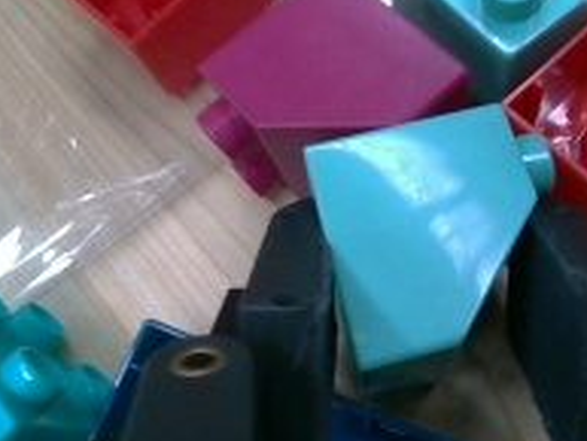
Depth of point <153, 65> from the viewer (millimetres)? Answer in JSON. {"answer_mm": 126}
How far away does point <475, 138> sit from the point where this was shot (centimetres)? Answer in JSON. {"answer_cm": 7.9}
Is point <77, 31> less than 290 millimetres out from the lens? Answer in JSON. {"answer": true}
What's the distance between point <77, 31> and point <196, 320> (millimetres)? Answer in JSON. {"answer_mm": 75}
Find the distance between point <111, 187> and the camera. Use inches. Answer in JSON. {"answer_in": 5.4}
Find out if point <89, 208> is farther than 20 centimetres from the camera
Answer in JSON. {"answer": false}
